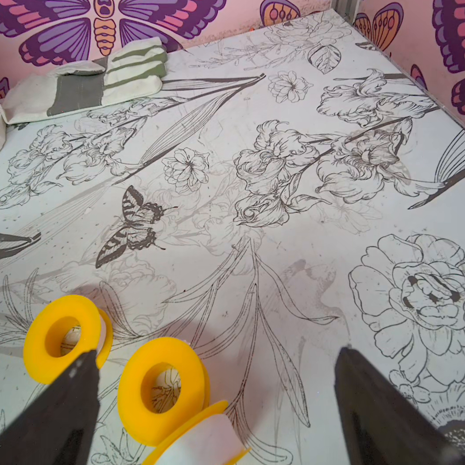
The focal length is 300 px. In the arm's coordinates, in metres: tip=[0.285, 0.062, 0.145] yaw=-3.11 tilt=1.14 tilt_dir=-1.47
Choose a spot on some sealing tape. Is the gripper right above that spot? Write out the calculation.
Sealing tape: at (205, 444)
Spot straight below the gripper: (247, 414)
Gap right in the image ≈ -0.019 m
Gap up in the image ≈ -0.015 m
Image right, in the arm's axes = (cos(yaw), sin(yaw)) = (cos(-3.11), sin(-3.11)) = (-1.000, -0.032)
Image up, in the arm's axes = (-sin(yaw), cos(yaw)) = (0.032, -1.000)
Move = gap right · image right + gap up · image up = -0.019 · (-1.000, -0.032) + (-0.015) · (0.032, -1.000) = (0.019, 0.016) m
New position = tip + move = (0.285, 0.062) + (0.019, 0.016) = (0.304, 0.078) m
Distance to move = √(0.019² + 0.016²) = 0.025 m
Lined up (within 0.02 m)? 0.025 ≥ 0.02, so no
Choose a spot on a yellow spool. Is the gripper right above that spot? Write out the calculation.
Yellow spool: at (167, 352)
Spot straight below the gripper: (247, 414)
Gap right in the image ≈ -0.053 m
Gap up in the image ≈ 0.033 m
Image right, in the arm's axes = (cos(yaw), sin(yaw)) = (cos(-3.11), sin(-3.11)) = (-1.000, -0.032)
Image up, in the arm's axes = (-sin(yaw), cos(yaw)) = (0.032, -1.000)
Move = gap right · image right + gap up · image up = -0.053 · (-1.000, -0.032) + 0.033 · (0.032, -1.000) = (0.054, -0.031) m
New position = tip + move = (0.285, 0.062) + (0.054, -0.031) = (0.339, 0.031) m
Distance to move = √(0.054² + (-0.031)²) = 0.062 m
Lined up (within 0.02 m)? 0.062 ≥ 0.02, so no
